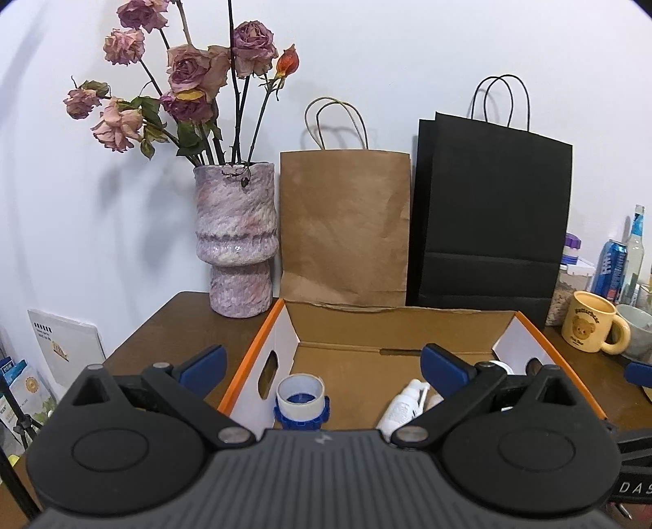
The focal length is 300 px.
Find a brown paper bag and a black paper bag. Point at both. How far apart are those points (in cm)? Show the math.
Brown paper bag: at (345, 202), depth ≈ 45.6 cm
Black paper bag: at (487, 228), depth ≈ 39.9 cm
Difference in the image plane ≈ 21.3 cm
Depth difference = 45.6 - 39.9 = 5.7 cm
Distance = √(difference in the image plane² + depth difference²) = √(21.3² + 5.7²) = 22.0 cm
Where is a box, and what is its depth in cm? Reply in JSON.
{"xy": [363, 353], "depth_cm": 39.7}
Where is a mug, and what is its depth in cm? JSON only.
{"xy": [580, 329], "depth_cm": 36.8}
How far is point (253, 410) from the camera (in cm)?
24.2
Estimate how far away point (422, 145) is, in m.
0.429
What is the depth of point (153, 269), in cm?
59.4
